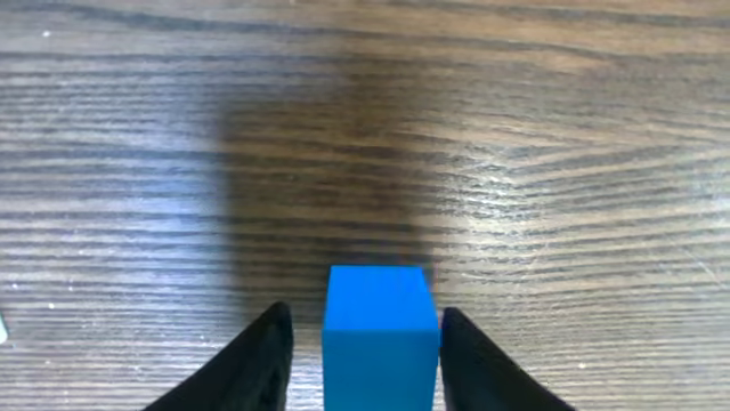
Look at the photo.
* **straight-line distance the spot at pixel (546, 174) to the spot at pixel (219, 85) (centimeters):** 8
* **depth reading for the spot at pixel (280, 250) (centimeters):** 10
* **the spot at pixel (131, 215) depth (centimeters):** 10
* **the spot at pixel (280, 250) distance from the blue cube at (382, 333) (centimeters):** 4
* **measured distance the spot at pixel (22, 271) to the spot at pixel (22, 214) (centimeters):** 2
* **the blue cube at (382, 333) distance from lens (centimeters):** 8
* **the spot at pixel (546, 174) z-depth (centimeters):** 10
